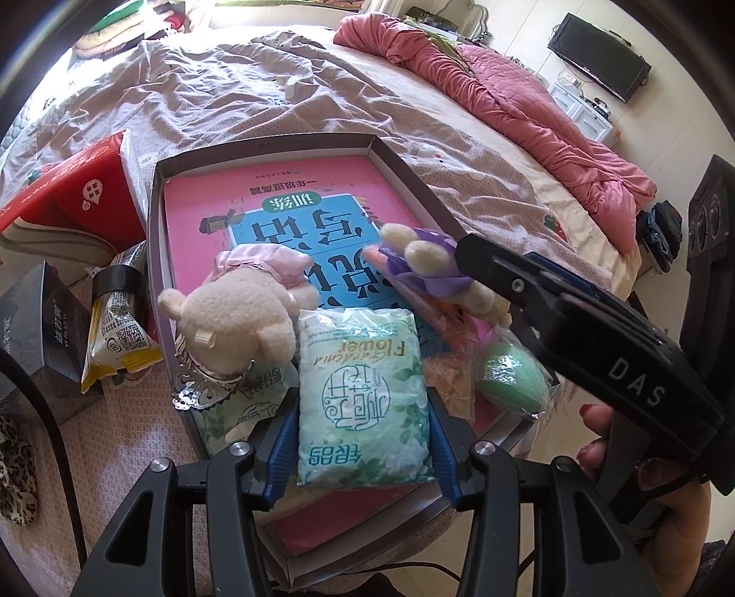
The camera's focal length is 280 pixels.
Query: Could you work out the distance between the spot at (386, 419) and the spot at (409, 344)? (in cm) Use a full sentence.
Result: The spot at (386, 419) and the spot at (409, 344) sit about 3.2 cm from each other.
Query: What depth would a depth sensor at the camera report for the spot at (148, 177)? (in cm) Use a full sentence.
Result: The depth at the spot at (148, 177) is 19.6 cm.
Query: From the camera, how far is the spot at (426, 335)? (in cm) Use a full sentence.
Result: The z-distance from the camera to the spot at (426, 335) is 18.9 cm.
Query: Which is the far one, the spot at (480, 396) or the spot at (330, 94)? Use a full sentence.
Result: Of the two, the spot at (480, 396) and the spot at (330, 94), the farther is the spot at (330, 94).
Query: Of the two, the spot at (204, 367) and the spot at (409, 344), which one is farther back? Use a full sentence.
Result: Comparing the spot at (204, 367) with the spot at (409, 344), the object at greater depth is the spot at (409, 344).
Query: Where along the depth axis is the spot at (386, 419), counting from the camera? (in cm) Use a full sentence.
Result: Seen from the camera, the spot at (386, 419) lies at a depth of 9.5 cm.
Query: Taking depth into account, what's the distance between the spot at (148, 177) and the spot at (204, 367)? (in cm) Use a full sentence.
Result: The distance from the spot at (148, 177) to the spot at (204, 367) is 25.5 cm.
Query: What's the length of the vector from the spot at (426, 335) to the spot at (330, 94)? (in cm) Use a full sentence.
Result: A string stretched from the spot at (426, 335) to the spot at (330, 94) would measure 35.3 cm.
